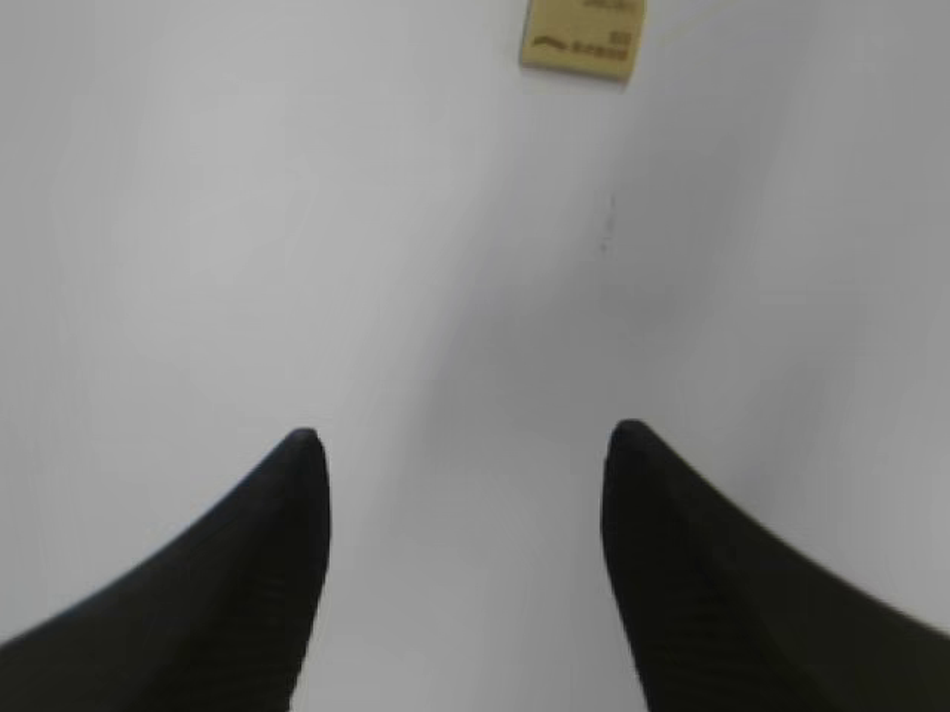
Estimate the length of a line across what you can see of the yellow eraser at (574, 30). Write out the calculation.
Actual size ≈ 3.3 cm
Opposite edges: (527, 23), (638, 41)
Size in pixels = sqrt((638 - 527)^2 + (41 - 23)^2) = 112 px
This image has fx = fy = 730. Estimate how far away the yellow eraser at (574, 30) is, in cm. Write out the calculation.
Distance from the camera = focal length * actual size / size in pixels = 730 * 3.3 / 112 = 21.5 cm
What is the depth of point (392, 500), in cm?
24.2
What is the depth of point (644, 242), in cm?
23.0
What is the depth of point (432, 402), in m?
0.236
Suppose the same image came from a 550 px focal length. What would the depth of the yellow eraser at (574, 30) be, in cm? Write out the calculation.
Distance from the camera = focal length * actual size / size in pixels = 550 * 3.3 / 112 = 16.2 cm
